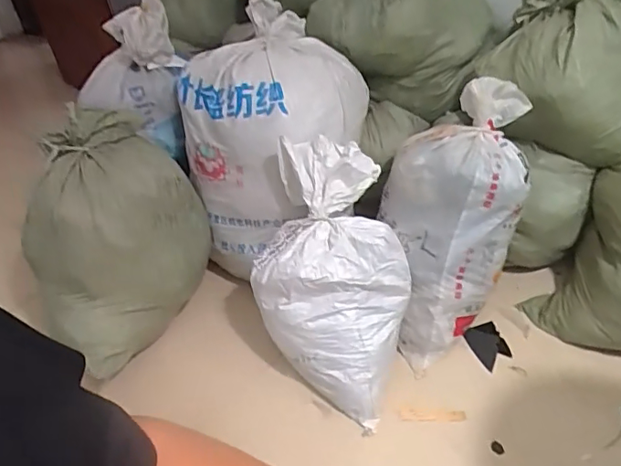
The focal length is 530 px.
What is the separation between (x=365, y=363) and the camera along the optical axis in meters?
1.18

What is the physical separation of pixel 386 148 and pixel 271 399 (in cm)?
77.5

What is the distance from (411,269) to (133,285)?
67.9cm

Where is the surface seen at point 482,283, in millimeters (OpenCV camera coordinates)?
(417, 123, 1274)

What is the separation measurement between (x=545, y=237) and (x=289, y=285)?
0.71 m

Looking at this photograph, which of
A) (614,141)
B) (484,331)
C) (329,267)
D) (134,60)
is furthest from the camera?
(134,60)

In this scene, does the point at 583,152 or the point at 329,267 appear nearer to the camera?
the point at 329,267

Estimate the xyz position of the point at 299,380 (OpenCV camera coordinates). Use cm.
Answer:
(-2.5, 35.9, 128.5)

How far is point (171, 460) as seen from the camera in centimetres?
34.1

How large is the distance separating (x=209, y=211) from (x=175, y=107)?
1.025 feet

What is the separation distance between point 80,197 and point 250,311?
54.0 centimetres

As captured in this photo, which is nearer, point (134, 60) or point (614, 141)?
point (614, 141)

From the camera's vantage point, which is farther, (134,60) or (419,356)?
(134,60)

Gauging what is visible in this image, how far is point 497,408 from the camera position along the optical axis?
47.22 inches

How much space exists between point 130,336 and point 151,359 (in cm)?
26.7

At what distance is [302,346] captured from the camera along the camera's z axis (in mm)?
1207

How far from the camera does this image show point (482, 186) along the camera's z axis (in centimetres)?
118.2

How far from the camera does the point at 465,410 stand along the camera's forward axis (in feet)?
4.00

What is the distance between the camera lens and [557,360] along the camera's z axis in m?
1.24

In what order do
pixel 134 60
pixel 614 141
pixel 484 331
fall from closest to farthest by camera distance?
1. pixel 614 141
2. pixel 484 331
3. pixel 134 60

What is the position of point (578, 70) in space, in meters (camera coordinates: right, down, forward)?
(0.627, -0.379, 1.225)

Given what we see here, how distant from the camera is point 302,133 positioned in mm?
1344

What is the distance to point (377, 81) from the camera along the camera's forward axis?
1519mm
